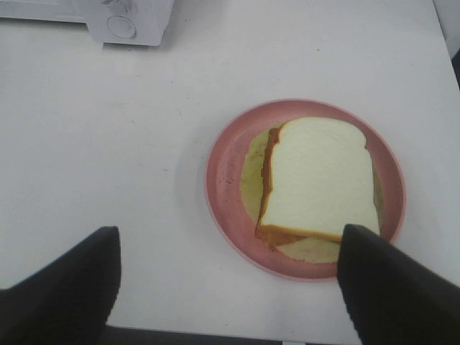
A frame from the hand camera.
**Left or right of the gripper: the sandwich near (320, 183)? Answer in JSON.**
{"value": "right"}

**How far should the hand move laterally to line up with the round pink plate near (223, 180) in centimeters? Answer in JSON. Use signs: + is right.**
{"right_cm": -0.2}

